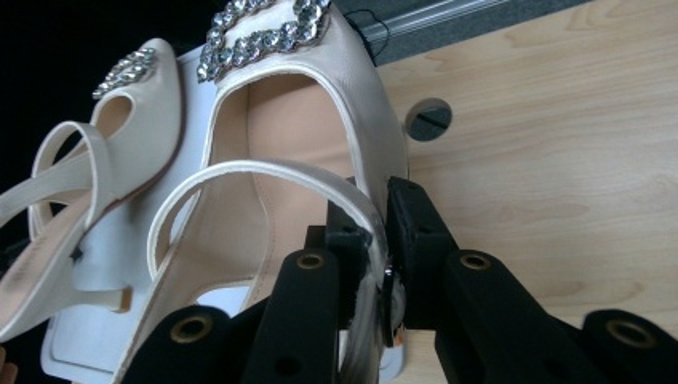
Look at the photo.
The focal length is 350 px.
**How far is the point at 606,133 from me, looking through this camera (mm)? Format: JSON**
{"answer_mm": 274}

**the depth at the held sandal at 274,120 (mm)? Format: JSON**
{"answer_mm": 167}

**Looking at this photo, what's the depth of the point at 488,16 (mm)? Format: JSON**
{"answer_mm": 1057}

**How far back from the point at 662,181 is the point at 456,37 along the optical axis (mm)? Format: JSON**
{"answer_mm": 846}

